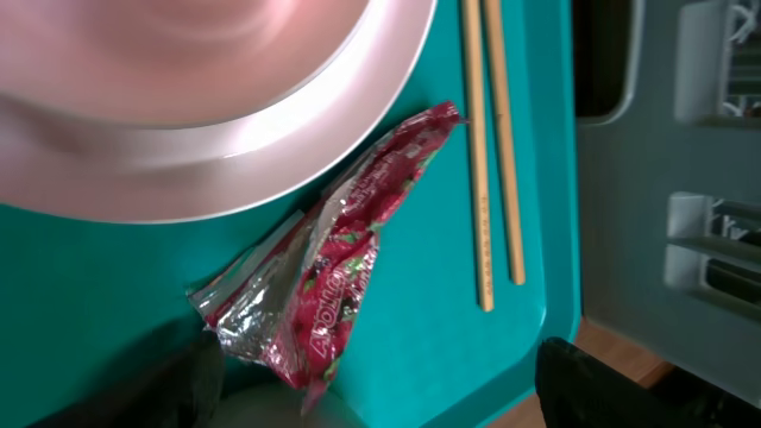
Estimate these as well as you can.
<question>Does the left side of the frame lie nearer to the pink plate seen at [86, 170] than the right side does?
A) no
B) yes</question>
<answer>B)</answer>
<question>If air were blown at the pink plate seen at [86, 170] from the outside inward toward the photo's middle, which way would the pink plate seen at [86, 170] be pushed, left or right?
A) right
B) left</question>
<answer>A)</answer>
